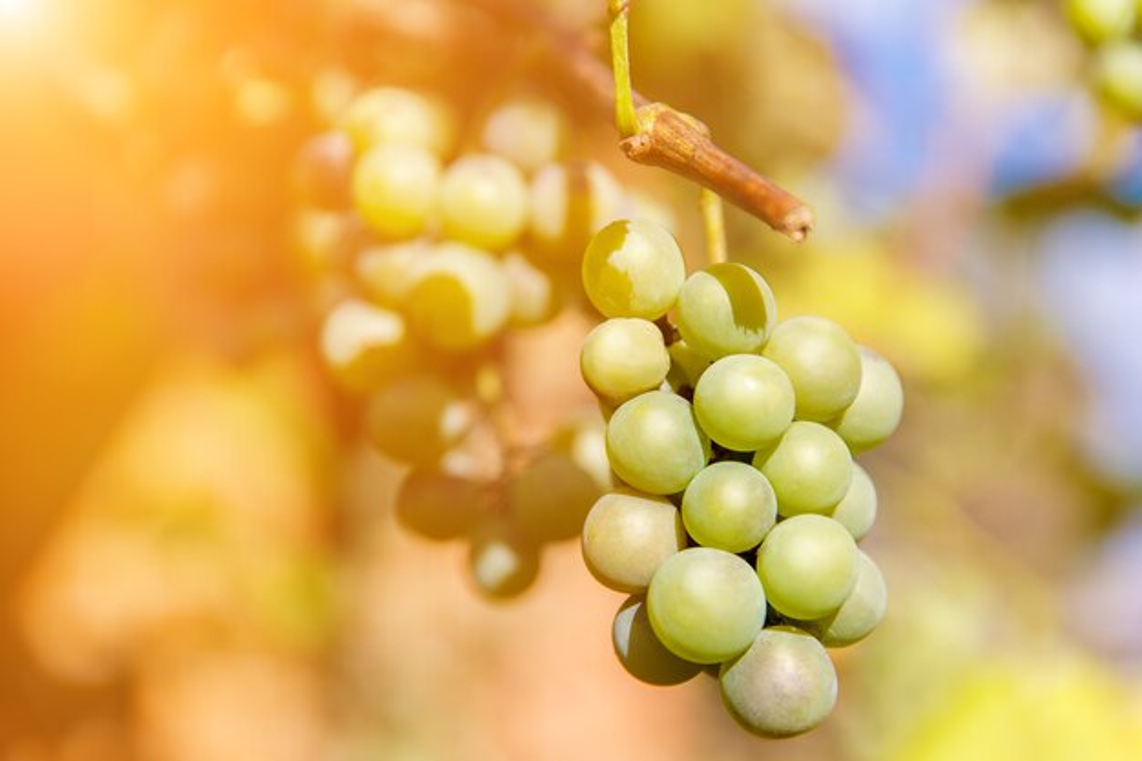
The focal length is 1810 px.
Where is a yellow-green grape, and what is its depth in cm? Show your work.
Location: (706, 604)
Opposite edges: (652, 581), (759, 628)
Size in the image = √((759 − 652)² + (628 − 581)²) = 117 px
True size ≈ 1.7 cm
Depth = focal length × true size / size in the image = 1810 × 1.7 / 117 = 26.3 cm
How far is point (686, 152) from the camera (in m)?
0.246
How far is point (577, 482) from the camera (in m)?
0.324
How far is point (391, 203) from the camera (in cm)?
33.1
